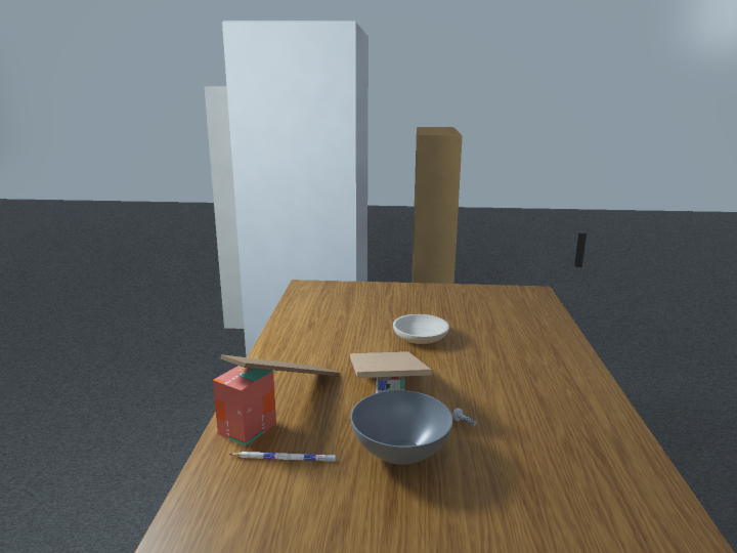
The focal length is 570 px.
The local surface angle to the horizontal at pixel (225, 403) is 90 deg.
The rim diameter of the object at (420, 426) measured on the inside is 134mm.
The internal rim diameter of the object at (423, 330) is 103mm.
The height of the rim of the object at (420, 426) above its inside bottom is 56mm.
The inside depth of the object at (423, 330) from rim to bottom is 30mm.
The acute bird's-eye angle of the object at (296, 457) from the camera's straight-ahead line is 87 deg.
